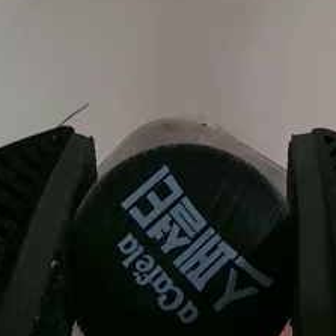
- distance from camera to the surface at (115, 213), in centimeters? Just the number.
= 10.2
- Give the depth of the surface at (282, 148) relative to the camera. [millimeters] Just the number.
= 321
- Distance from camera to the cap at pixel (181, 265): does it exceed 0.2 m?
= no
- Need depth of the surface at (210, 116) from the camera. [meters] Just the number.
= 0.327
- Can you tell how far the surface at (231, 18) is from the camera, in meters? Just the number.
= 0.340
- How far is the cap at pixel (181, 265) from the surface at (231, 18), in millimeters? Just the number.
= 265
